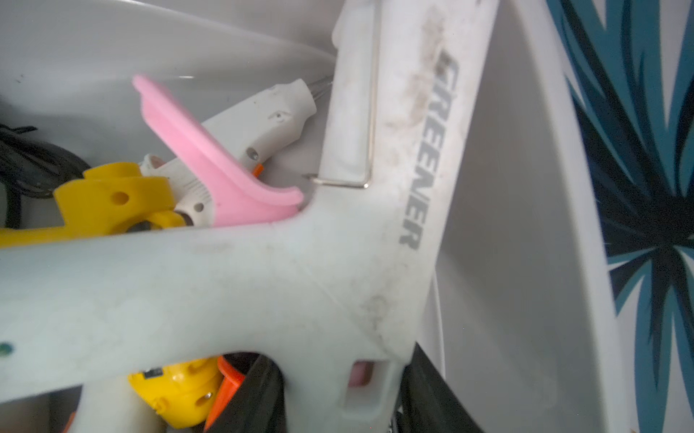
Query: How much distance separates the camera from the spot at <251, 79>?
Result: 14.0 cm
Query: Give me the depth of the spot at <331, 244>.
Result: 6.7 cm
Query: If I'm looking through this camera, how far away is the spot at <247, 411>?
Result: 6.2 cm
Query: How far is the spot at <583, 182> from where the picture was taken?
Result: 7.7 cm
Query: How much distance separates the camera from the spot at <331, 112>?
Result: 6.7 cm
